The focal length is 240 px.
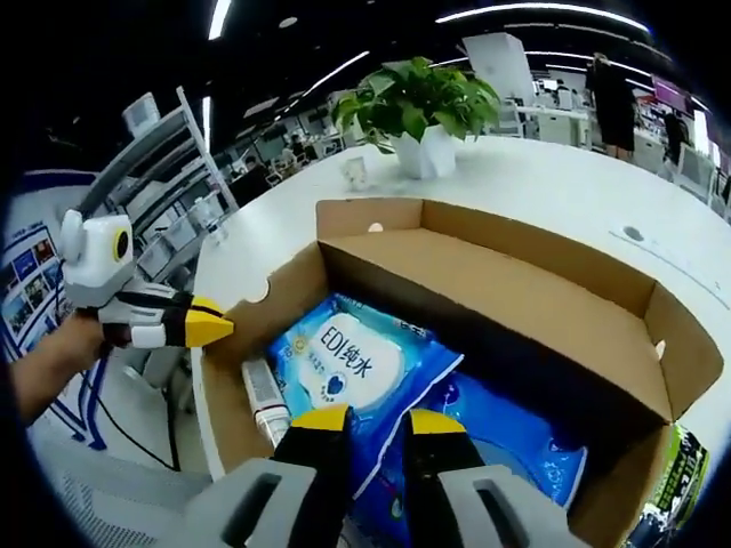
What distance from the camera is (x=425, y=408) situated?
0.387ft

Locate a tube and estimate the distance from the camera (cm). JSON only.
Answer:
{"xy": [263, 394], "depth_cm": 16.7}

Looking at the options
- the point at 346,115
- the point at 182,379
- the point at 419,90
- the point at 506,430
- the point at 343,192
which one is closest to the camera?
the point at 506,430

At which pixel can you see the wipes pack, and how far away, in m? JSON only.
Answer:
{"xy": [350, 365], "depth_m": 0.165}

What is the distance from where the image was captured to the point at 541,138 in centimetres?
184.4

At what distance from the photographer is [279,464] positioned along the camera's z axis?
5.4 cm

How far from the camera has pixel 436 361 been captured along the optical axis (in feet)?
0.409

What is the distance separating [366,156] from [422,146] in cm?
64.3

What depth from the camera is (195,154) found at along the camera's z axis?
223.0 centimetres

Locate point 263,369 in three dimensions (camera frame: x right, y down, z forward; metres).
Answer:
(-0.105, 0.070, 0.199)

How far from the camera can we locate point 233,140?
431.6 centimetres

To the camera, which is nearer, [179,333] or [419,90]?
[179,333]

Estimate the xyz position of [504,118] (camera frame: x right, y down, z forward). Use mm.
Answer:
(1533, -2116, 2023)

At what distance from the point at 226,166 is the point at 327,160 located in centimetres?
514.9

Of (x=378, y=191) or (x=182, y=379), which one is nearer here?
(x=378, y=191)

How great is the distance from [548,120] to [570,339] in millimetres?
3061

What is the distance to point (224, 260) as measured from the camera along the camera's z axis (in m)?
0.596

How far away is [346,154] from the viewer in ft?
4.162

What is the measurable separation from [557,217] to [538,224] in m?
0.046
